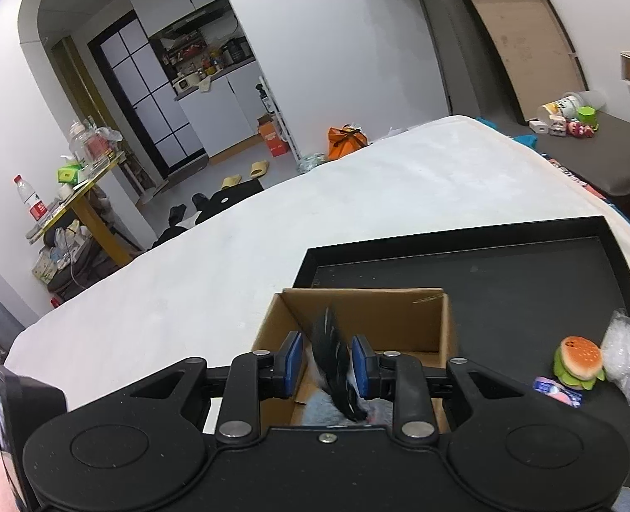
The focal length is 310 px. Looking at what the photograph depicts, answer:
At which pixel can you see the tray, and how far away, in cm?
[528,282], 26.9 cm

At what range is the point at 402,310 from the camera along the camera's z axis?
22.9 centimetres

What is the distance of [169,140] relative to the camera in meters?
2.69

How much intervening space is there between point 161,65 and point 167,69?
0.353 feet

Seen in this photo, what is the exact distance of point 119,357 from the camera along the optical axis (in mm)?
452

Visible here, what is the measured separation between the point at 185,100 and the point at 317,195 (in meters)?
2.20

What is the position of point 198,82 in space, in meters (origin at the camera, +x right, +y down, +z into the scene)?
(-0.954, -1.402, 2.108)

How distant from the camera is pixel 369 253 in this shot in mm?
375

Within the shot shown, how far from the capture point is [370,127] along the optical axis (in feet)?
4.69

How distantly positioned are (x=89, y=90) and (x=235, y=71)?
155.1 centimetres

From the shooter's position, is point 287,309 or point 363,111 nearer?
point 287,309

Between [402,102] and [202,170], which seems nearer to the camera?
[402,102]

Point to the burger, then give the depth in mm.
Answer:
(577,363), 166 mm

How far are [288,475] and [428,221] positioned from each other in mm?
403

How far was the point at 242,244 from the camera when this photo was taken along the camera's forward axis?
21.56 inches

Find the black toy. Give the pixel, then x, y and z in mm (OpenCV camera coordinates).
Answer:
(334, 364), at (7, 42, 116)

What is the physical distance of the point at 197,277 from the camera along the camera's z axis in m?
0.53

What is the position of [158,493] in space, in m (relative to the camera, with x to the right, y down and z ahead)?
(-0.026, 0.038, 0.034)

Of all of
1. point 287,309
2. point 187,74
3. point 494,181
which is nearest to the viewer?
point 287,309

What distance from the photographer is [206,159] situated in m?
2.69
